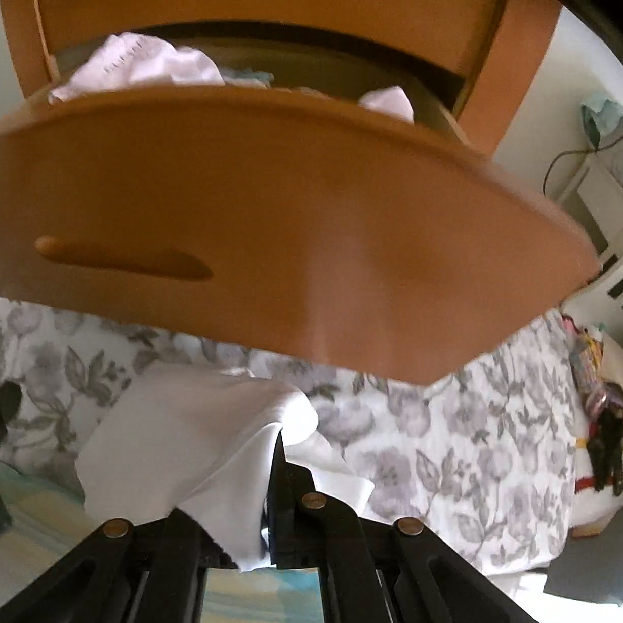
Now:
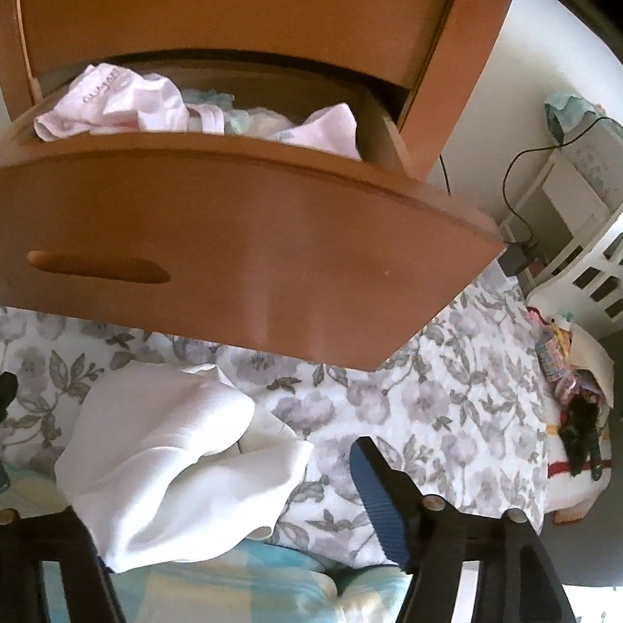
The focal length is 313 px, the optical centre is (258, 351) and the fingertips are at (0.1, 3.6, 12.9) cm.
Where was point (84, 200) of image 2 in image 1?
[107, 173]
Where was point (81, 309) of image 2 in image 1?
[102, 307]
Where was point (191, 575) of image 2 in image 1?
[222, 609]
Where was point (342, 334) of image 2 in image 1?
[409, 347]
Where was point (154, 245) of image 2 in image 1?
[190, 230]
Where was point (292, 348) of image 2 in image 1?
[347, 360]
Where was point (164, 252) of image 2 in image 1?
[202, 240]
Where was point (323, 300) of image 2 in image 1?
[388, 305]
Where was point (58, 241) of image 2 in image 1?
[76, 224]
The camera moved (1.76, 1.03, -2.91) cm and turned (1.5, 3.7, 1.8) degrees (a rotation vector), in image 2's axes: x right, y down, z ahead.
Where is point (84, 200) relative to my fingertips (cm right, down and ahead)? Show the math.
Match in image 1: (107, 173)
Lens distortion: too large to triangulate
Depth ≈ 11.2 cm
Right of the camera ≈ -7.8 cm
Down from the camera ≈ -6.7 cm
Offset = (right, down, depth) - fingertips = (-7.8, -6.7, 11.2) - (0.1, 3.6, 12.9) = (-7.9, -10.3, -1.7) cm
Would closing now pinch that exact spot? no
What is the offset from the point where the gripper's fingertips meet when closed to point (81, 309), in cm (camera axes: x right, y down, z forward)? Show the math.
Match in image 1: (102, 307)
Lens distortion: too large to triangulate
Depth ≈ 20.2 cm
Right of the camera ≈ -13.0 cm
Down from the camera ≈ -3.0 cm
Offset = (right, down, depth) - fingertips = (-13.0, -3.0, 20.2) - (0.1, 3.6, 12.9) = (-13.1, -6.6, 7.3) cm
Would closing now pinch that exact spot? no
